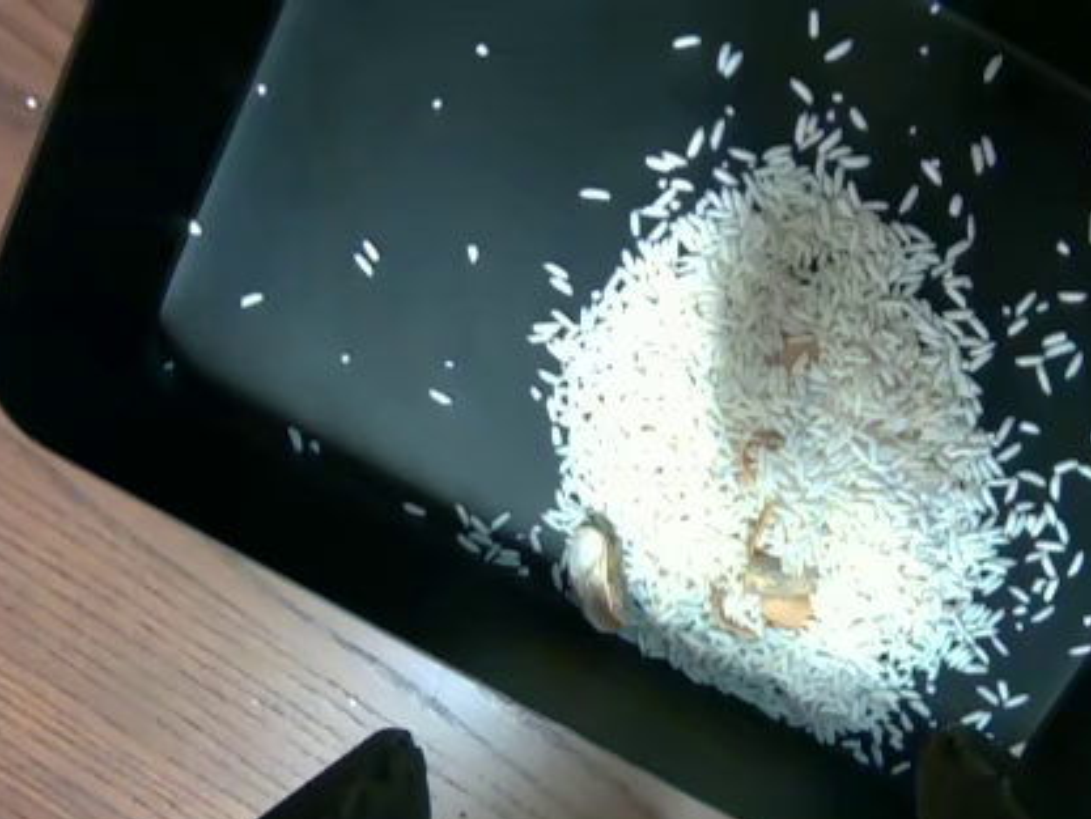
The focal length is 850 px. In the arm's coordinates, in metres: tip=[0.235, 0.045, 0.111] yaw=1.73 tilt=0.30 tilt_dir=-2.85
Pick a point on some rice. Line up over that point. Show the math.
Rice: pixel (778, 472)
Spot straight below the gripper: (681, 537)
Offset right in the picture: about 0.022 m
Offset up in the picture: about 0.017 m
Picture right, in the arm's axes = (cos(yaw), sin(yaw)) = (cos(1.73), sin(1.73)) = (-0.159, 0.987)
Picture up, in the arm's axes = (-sin(yaw), cos(yaw)) = (-0.987, -0.159)
Move = offset right * picture right + offset up * picture up = 0.022 * (-0.159, 0.987) + 0.017 * (-0.987, -0.159) = (-0.020, 0.019) m
Target = tip + move = (0.235, 0.045) + (-0.020, 0.019) = (0.215, 0.064) m
Distance to move = sqrt((-0.020)^2 + 0.019^2) = 0.028 m
Already lined up (within 0.02 m)? 0.028 >= 0.02, so no
